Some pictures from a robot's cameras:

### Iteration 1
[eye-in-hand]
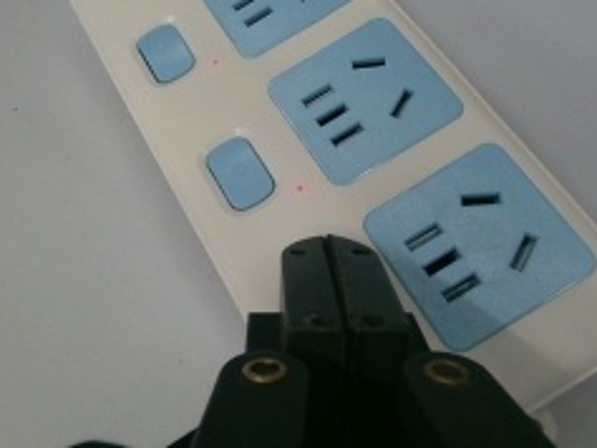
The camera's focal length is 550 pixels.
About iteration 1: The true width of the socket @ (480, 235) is thirty-four millimetres.

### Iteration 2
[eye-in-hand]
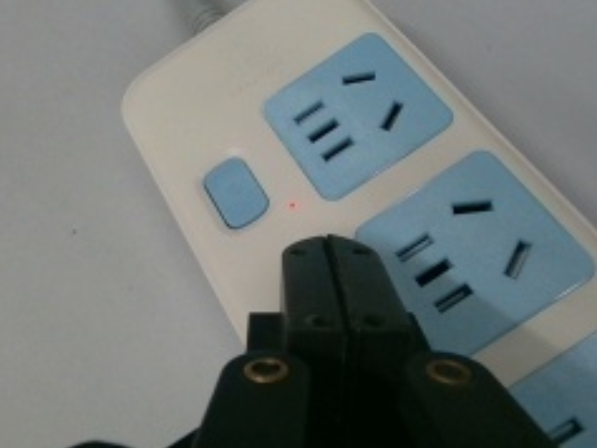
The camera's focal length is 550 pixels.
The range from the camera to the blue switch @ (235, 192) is one hundred twenty-eight millimetres.
